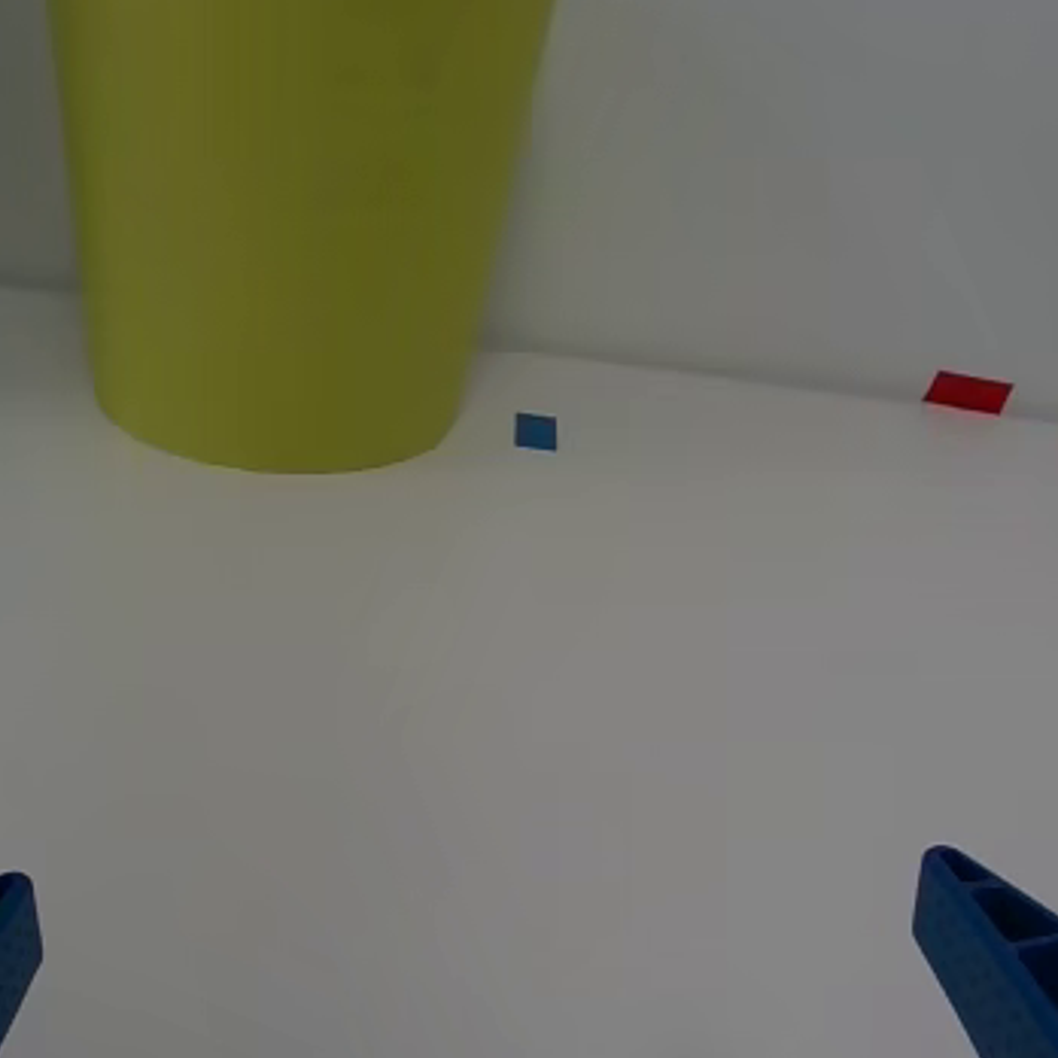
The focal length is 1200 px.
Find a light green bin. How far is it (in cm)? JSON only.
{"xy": [287, 126], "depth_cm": 38.9}
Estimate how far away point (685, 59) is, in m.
0.557
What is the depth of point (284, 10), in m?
0.367
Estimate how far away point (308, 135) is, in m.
0.391
